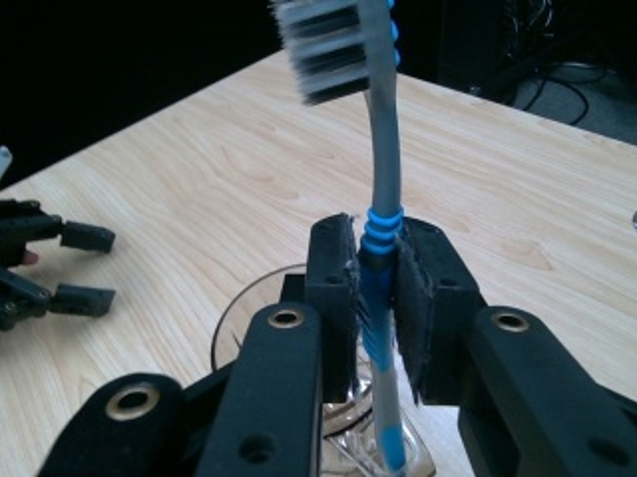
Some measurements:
If I drew a straight line from point (96, 235) to the toothbrush @ (379, 247), how long would it be?
Answer: about 0.351 m
So how far is point (554, 146) from point (385, 251)?
Answer: about 0.371 m
I want to know how far the toothbrush @ (379, 247) is from the camera.
Answer: about 0.095 m
Which is more close to camera, point (385, 251) or point (265, 356)?
Answer: point (265, 356)
What's the range from the camera to point (96, 235)?
Answer: about 0.380 m
